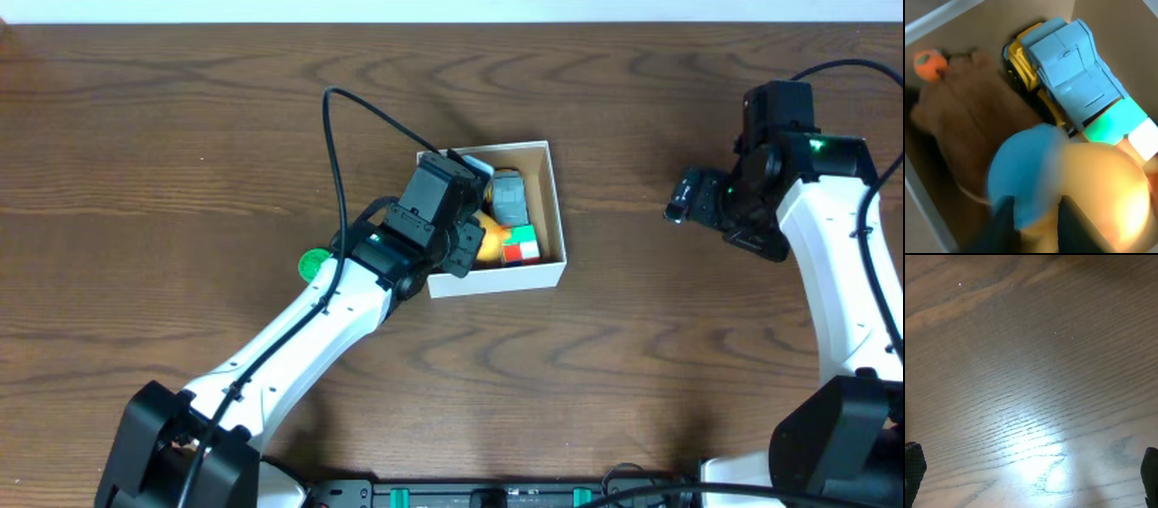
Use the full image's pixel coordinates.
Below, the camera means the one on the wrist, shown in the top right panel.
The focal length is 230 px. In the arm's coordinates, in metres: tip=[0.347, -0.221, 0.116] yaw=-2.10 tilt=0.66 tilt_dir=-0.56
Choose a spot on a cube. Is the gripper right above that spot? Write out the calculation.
Cube: pixel (1132, 130)
Spot straight below the gripper: (1029, 207)
Error right in the picture ≈ 0.075 m
Error up in the picture ≈ 0.045 m
Picture right, in the arm's axes = (cos(yaw), sin(yaw)) = (cos(-2.10), sin(-2.10)) = (-0.505, -0.863)
Picture up, in the arm's axes = (-sin(yaw), cos(yaw)) = (0.863, -0.505)
Move = error right · picture right + error up · picture up = 0.075 · (-0.505, -0.863) + 0.045 · (0.863, -0.505) = (0.001, -0.087) m
Goal = tip + move = (0.347, -0.221) + (0.001, -0.087) = (0.348, -0.308) m
Length of the move = √(0.001² + (-0.087)²) = 0.087 m
Lined up (within 0.02 m)? 0.087 ≥ 0.02, so no
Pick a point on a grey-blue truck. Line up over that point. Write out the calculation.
Grey-blue truck: pixel (1076, 67)
Spot straight below the gripper: (1029, 207)
Error right in the picture ≈ 0.034 m
Error up in the picture ≈ 0.089 m
Picture right, in the arm's axes = (cos(yaw), sin(yaw)) = (cos(-2.10), sin(-2.10)) = (-0.505, -0.863)
Picture up, in the arm's axes = (-sin(yaw), cos(yaw)) = (0.863, -0.505)
Move = error right · picture right + error up · picture up = 0.034 · (-0.505, -0.863) + 0.089 · (0.863, -0.505) = (0.060, -0.074) m
Goal = tip + move = (0.347, -0.221) + (0.060, -0.074) = (0.407, -0.295) m
Length of the move = √(0.060² + (-0.074)²) = 0.095 m
Lined up already (within 0.02 m)? 0.095 ≥ 0.02, so no
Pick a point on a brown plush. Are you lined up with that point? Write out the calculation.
Brown plush: pixel (974, 119)
Spot straight below the gripper: (1029, 207)
Error right in the picture ≈ -0.032 m
Error up in the picture ≈ 0.044 m
Picture right, in the arm's axes = (cos(yaw), sin(yaw)) = (cos(-2.10), sin(-2.10)) = (-0.505, -0.863)
Picture up, in the arm's axes = (-sin(yaw), cos(yaw)) = (0.863, -0.505)
Move = error right · picture right + error up · picture up = -0.032 · (-0.505, -0.863) + 0.044 · (0.863, -0.505) = (0.054, 0.005) m
Goal = tip + move = (0.347, -0.221) + (0.054, 0.005) = (0.401, -0.216) m
Length of the move = √(0.054² + 0.005²) = 0.054 m
Lined up (within 0.02 m)? 0.054 ≥ 0.02, so no
